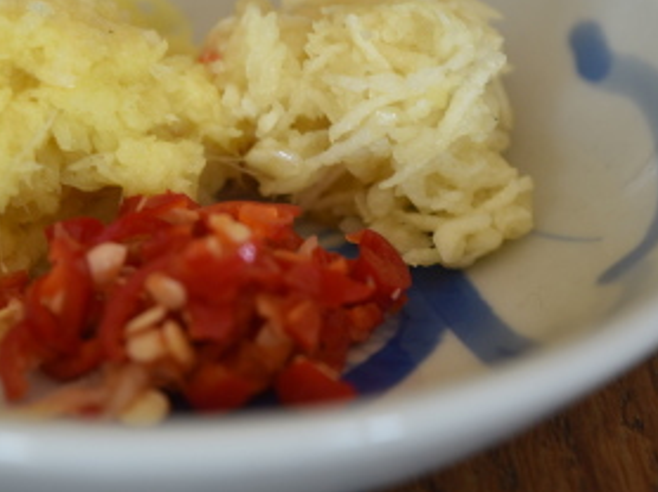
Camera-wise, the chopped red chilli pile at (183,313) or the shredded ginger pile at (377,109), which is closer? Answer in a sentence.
The chopped red chilli pile is nearer the lens.
